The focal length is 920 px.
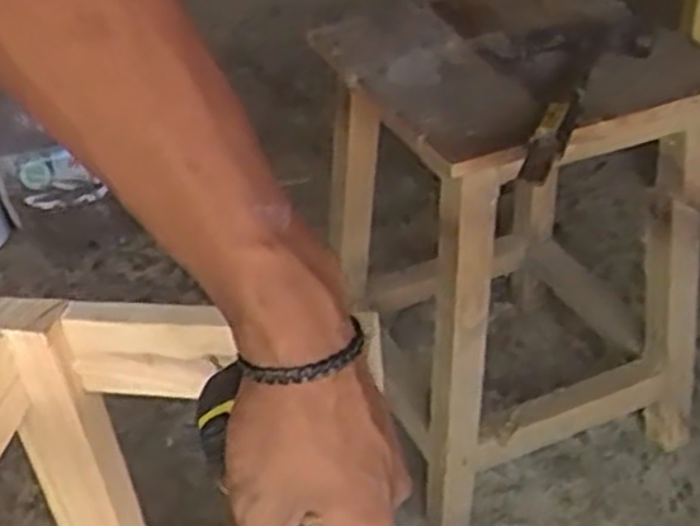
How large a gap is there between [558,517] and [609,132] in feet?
1.429

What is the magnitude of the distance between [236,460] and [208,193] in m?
0.110

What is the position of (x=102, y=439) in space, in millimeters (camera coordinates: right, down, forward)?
(-182, 130, 666)

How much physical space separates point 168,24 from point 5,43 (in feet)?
0.178

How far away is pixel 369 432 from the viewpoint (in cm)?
37.9

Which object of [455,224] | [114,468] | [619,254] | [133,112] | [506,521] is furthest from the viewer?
[619,254]

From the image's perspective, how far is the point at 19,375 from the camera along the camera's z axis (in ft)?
1.998

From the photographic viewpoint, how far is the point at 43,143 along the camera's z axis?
4.404ft

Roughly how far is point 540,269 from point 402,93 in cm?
40.1

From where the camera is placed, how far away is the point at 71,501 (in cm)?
68.2

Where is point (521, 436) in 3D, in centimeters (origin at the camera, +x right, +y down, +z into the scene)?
(17.6, 17.8, 95.2)

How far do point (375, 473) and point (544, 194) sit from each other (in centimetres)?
108.2

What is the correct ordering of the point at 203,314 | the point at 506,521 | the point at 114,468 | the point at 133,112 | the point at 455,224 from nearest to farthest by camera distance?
the point at 133,112, the point at 203,314, the point at 114,468, the point at 455,224, the point at 506,521

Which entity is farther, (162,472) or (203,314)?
(162,472)

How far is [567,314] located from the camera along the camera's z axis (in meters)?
1.249

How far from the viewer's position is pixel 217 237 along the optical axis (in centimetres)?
34.1

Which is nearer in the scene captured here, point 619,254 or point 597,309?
point 597,309

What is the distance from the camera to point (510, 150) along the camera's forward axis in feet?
2.406

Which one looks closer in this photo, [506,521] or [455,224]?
[455,224]

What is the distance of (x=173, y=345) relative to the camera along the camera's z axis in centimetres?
59.4

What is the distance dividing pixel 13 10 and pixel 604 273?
1171mm

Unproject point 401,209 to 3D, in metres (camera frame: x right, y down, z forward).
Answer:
(0.084, -0.088, 1.530)

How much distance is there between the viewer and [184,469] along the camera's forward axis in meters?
1.075
